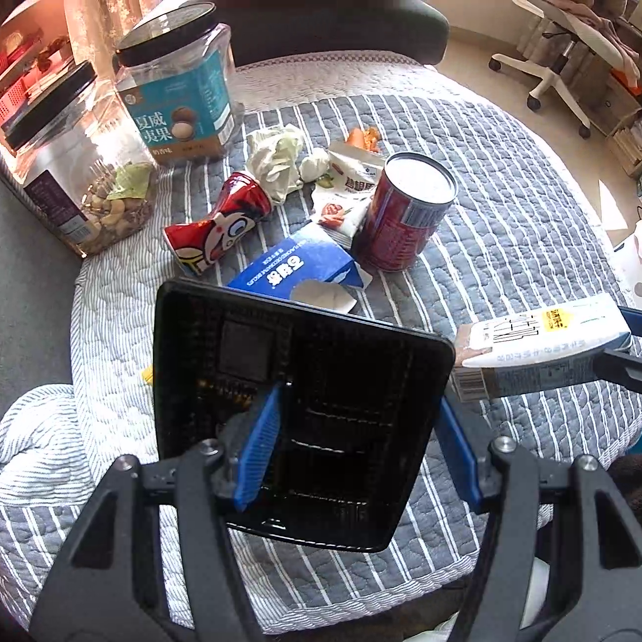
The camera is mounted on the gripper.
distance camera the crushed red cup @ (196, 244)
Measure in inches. 7.3 inches.
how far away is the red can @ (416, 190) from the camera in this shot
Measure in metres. 0.175 metres.
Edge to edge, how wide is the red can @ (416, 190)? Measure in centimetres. 4.7 centimetres.
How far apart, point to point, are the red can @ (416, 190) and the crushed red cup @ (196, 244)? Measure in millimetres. 151 millimetres.
